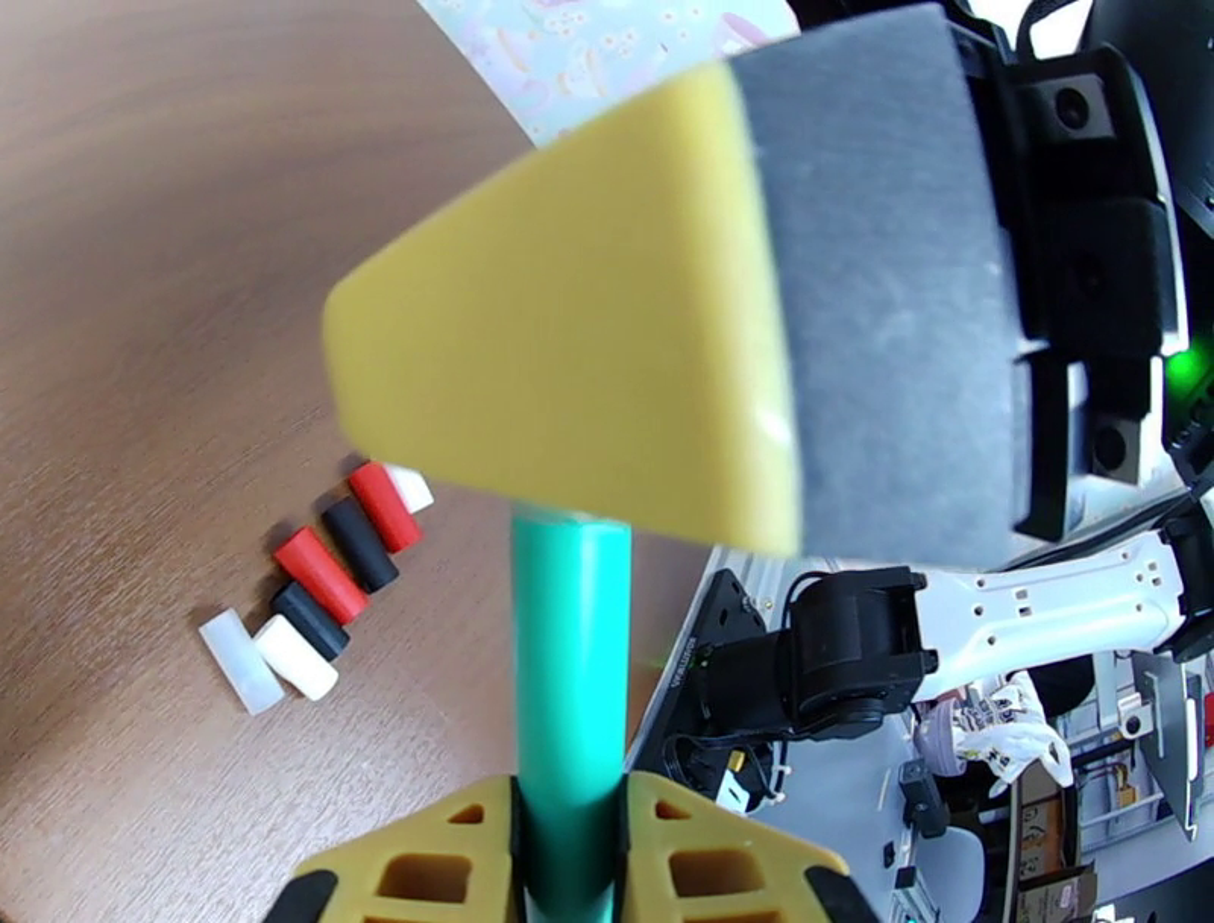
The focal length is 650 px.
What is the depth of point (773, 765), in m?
0.42
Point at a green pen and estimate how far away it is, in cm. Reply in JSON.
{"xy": [572, 653], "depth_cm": 7.4}
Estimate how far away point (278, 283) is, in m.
0.26
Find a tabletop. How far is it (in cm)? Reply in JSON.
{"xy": [182, 228], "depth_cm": 22.8}
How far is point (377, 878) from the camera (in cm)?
6.2
